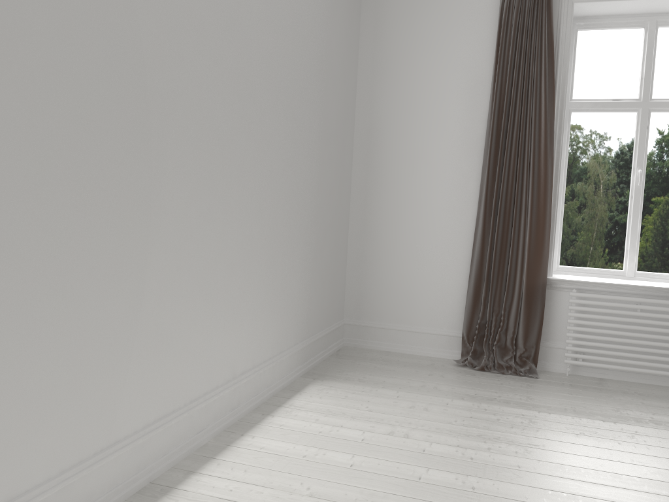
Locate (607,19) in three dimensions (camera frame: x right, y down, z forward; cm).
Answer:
(201, -170, 427)

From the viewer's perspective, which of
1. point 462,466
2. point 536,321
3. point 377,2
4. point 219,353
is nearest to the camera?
point 462,466

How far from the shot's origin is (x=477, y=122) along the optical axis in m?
4.26

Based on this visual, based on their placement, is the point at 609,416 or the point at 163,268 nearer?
the point at 163,268

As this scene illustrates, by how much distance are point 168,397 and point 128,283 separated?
555mm

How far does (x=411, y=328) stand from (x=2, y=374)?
10.8 ft

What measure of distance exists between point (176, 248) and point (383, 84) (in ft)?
8.91

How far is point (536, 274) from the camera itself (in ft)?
13.3

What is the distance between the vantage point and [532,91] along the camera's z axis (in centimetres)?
402

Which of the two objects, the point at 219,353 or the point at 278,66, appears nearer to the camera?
the point at 219,353

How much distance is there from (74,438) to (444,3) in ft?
12.6

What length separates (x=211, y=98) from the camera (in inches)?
96.4

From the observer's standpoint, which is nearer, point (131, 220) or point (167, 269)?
point (131, 220)

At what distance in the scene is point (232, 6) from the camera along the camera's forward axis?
2568mm

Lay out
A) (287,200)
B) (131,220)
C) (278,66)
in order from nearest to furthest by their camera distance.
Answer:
1. (131,220)
2. (278,66)
3. (287,200)

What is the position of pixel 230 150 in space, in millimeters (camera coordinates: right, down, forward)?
(-475, -460, 2641)

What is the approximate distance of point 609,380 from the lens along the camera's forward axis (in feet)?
13.1

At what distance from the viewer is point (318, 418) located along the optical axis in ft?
9.73

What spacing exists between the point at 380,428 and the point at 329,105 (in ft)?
7.09

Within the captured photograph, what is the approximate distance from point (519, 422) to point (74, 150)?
2.51 m

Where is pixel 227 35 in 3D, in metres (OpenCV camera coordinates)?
(-0.47, -0.95, 2.54)

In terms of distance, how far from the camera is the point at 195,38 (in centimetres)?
230

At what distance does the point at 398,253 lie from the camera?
14.7 ft
